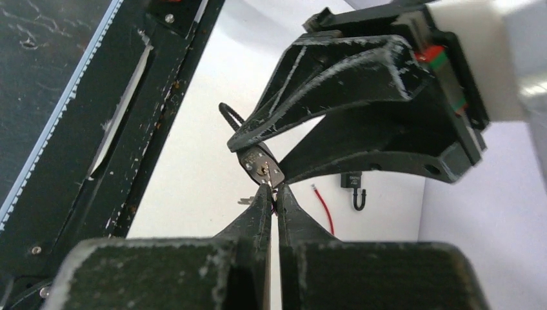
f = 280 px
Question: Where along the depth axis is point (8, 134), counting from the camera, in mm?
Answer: 355 millimetres.

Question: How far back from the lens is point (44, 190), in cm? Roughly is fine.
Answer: 37 centimetres.

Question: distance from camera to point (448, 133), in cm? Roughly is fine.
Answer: 12 centimetres.

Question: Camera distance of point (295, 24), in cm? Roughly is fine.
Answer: 63 centimetres.

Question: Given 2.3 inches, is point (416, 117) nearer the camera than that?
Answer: Nope.

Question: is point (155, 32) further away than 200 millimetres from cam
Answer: Yep.

